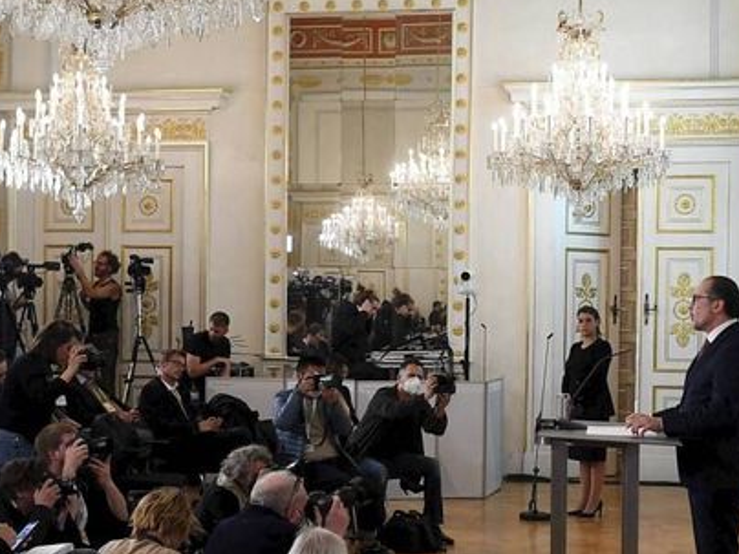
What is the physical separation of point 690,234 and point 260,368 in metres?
3.89

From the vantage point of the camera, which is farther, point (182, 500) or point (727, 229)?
point (727, 229)

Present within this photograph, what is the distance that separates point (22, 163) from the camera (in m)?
9.68

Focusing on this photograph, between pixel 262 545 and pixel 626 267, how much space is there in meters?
8.19

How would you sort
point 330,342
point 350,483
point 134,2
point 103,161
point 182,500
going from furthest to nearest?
point 330,342, point 103,161, point 350,483, point 134,2, point 182,500

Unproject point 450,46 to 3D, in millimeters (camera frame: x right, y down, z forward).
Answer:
(731, -2073, 12055)

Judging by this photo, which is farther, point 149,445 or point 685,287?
point 685,287

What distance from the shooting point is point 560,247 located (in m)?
11.7

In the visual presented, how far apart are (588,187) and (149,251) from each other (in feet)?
14.7

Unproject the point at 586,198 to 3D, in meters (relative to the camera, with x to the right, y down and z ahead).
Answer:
(1.62, -0.59, 10.03)

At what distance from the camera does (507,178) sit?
418 inches

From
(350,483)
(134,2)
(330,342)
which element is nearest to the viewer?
(134,2)

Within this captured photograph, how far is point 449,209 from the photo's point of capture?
11.9 m

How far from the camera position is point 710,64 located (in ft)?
38.3

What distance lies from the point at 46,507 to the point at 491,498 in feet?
20.3

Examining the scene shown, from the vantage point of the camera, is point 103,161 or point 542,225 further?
point 542,225

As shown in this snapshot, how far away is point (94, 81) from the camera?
9.68 meters

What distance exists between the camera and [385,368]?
37.1 feet

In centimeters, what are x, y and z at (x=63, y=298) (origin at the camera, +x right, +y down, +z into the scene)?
(-267, 19, 1162)

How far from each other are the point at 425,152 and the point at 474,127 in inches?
19.6

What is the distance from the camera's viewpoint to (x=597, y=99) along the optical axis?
9.56 meters

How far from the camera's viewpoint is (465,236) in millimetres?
11843

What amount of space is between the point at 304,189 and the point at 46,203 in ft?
8.18
